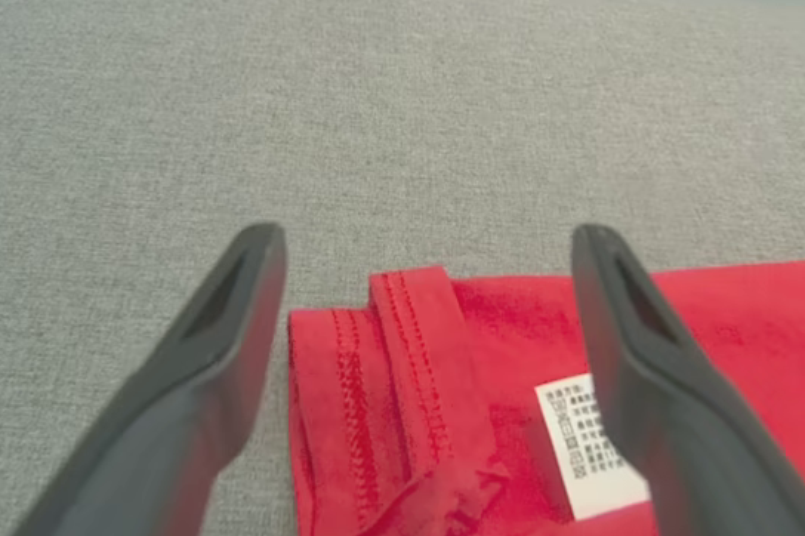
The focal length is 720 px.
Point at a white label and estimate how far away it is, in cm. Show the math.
Position in the image: (607, 487)
Endpoints: (572, 377), (612, 509)
Span in pixels = √((612 − 572)² + (509 − 377)²) = 138 px
True span ≈ 3.2 cm
Distance from the camera = focal length × true span / span in pixels = 720 × 3.2 / 138 = 16.7 cm
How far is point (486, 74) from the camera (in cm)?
31.9
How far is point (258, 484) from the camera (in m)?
0.18
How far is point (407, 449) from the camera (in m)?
0.18
